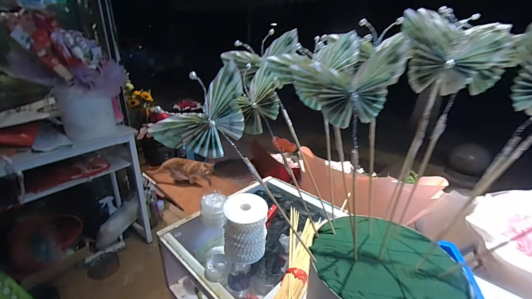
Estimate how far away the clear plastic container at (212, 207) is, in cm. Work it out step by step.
Opposite edges: (214, 190), (214, 227)
Physical span ≈ 9.4 cm
Apparent span = 227 − 190 = 37 px
Focal length ≈ 260 px
Depth = focal length × physical span ÷ apparent span = 260 × 9.4 ÷ 37 = 66.1 cm
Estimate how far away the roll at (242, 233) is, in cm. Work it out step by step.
Opposite edges: (245, 193), (245, 264)
Physical span ≈ 15.1 cm
Apparent span = 264 − 193 = 71 px
Depth = focal length × physical span ÷ apparent span = 260 × 15.1 ÷ 71 = 55.3 cm
